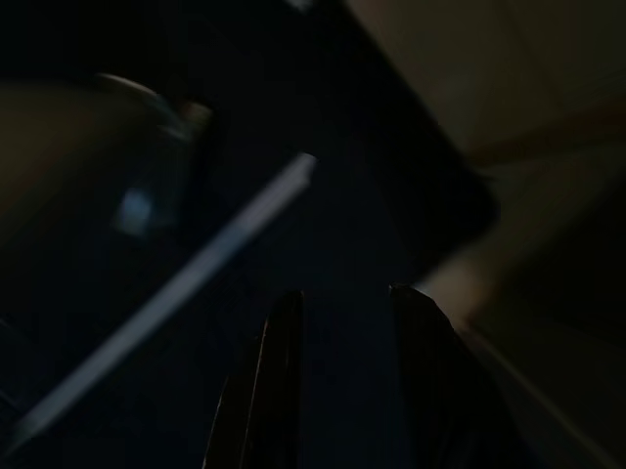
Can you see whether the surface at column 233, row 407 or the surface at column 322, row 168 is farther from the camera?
The surface at column 322, row 168.

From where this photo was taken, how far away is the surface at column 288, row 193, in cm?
58.5 centimeters.

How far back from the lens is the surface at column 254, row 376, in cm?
7.2 centimeters.

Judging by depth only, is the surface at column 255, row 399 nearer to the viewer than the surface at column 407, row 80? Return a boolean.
True

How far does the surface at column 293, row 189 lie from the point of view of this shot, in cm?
58.5 centimeters.

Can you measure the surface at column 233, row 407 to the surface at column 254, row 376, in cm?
0.7 centimeters.

